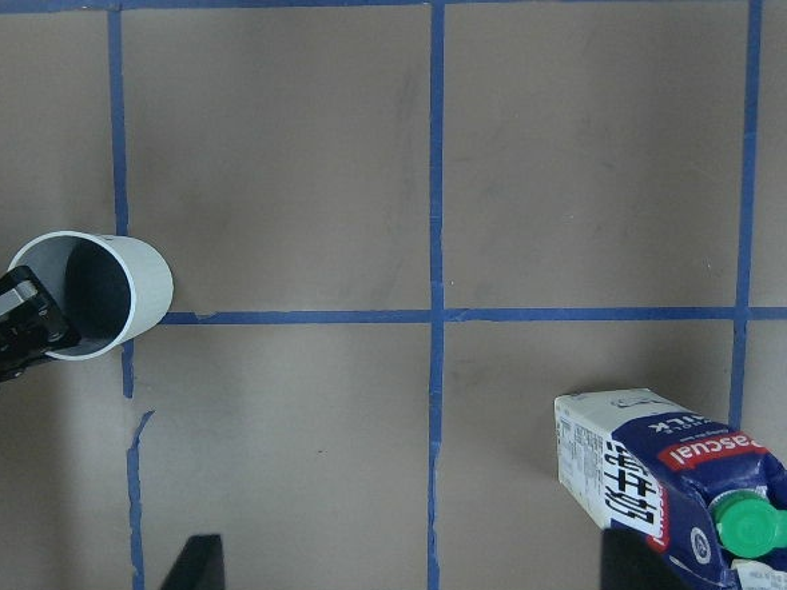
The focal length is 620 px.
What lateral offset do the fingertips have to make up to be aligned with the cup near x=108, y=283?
From here, 8.3 inches left.
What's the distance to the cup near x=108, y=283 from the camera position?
Roughly 19.2 inches.
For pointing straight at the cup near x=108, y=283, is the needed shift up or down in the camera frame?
Direction: up.
